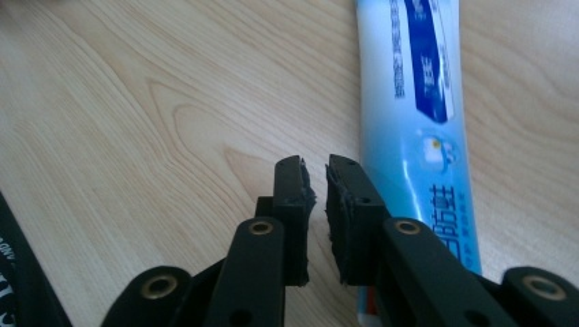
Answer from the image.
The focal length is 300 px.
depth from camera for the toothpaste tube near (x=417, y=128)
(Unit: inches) 4.5
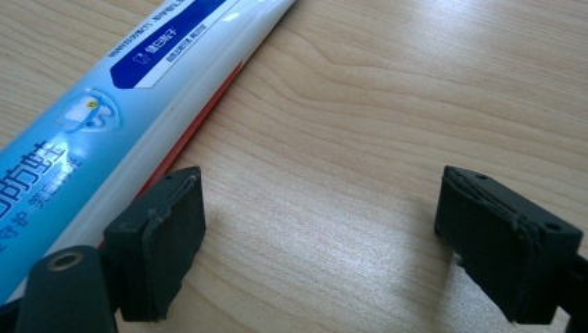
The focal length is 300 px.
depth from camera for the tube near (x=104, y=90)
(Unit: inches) 3.6
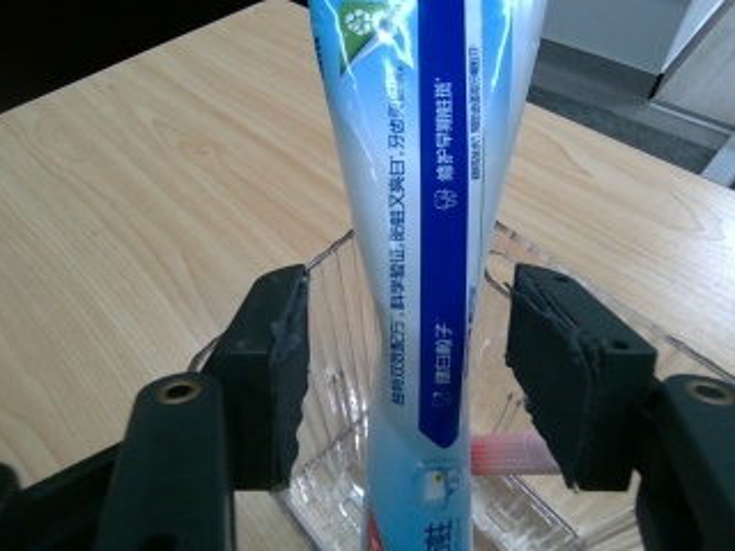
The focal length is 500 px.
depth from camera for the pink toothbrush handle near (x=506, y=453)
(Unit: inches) 5.8
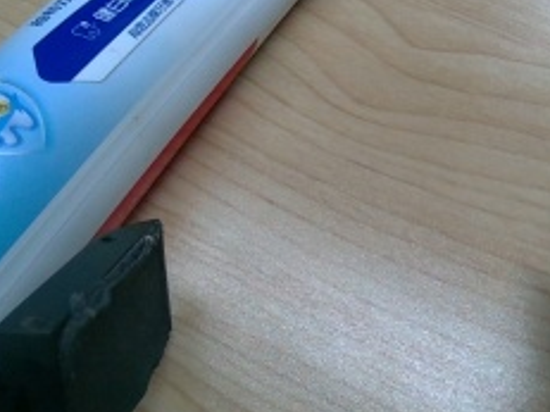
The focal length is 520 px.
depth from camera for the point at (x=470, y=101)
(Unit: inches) 5.0
